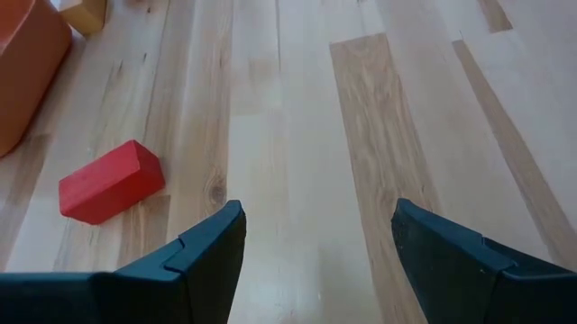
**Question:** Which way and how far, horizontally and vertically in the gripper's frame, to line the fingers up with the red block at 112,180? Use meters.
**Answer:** 0.131 metres left / 0.021 metres down

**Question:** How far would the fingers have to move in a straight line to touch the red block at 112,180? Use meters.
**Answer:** 0.157 metres

